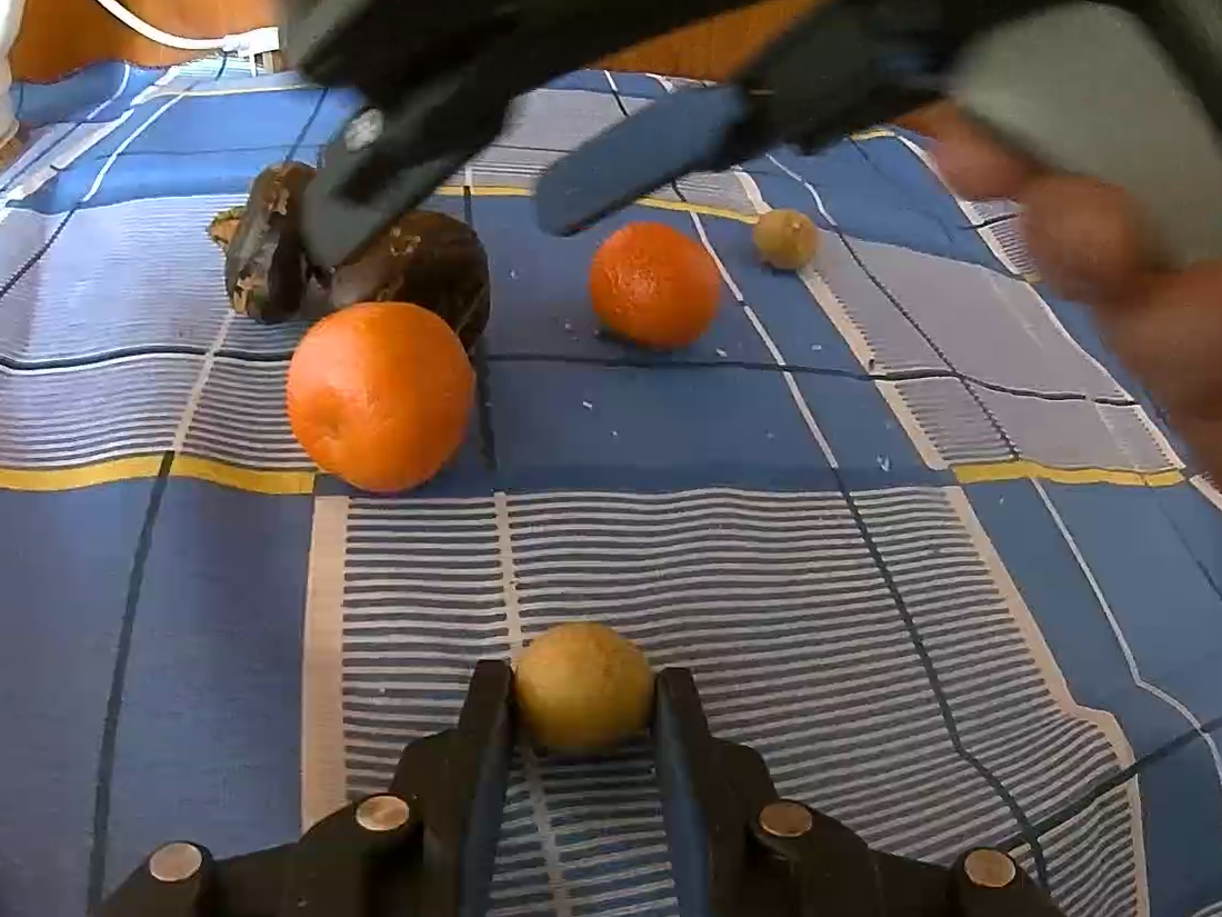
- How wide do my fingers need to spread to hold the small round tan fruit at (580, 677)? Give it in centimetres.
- 2.3 centimeters
